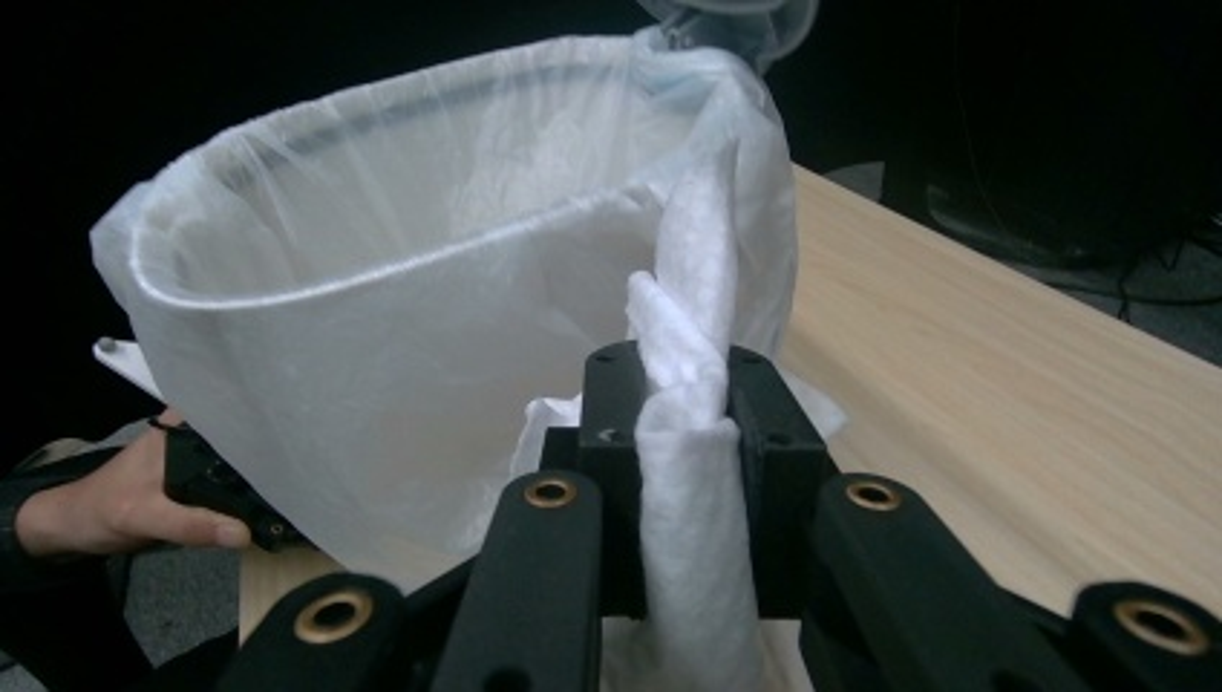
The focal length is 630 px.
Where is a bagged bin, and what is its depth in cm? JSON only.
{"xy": [410, 289], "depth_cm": 15.9}
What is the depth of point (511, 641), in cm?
5.2
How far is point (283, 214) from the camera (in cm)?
27.1
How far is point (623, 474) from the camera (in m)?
0.078
